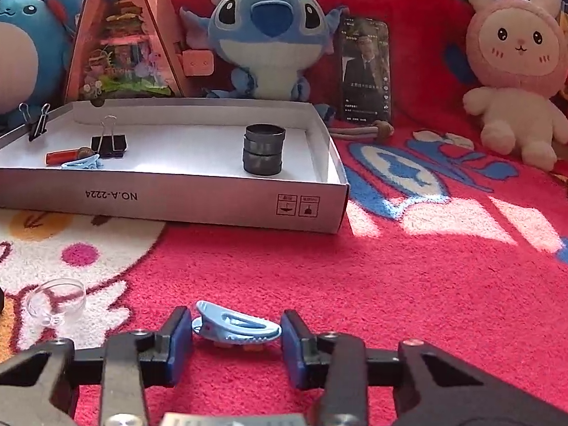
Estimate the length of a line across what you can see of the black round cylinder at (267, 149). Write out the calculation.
Actual size ≈ 3.2 cm
Endpoints: (243, 147), (282, 151)
Apparent size = √((282 − 243)² + (151 − 147)²) = 39 px
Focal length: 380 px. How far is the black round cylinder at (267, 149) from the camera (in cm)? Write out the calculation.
Depth = focal length × actual size ÷ apparent size = 380 × 3.2 ÷ 39 = 31.2 cm
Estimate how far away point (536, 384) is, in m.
0.123
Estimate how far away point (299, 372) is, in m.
0.096
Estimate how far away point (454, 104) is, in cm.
46.6
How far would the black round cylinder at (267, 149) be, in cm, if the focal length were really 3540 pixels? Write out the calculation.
Depth = focal length × actual size ÷ apparent size = 3540 × 3.2 ÷ 39 = 290.5 cm
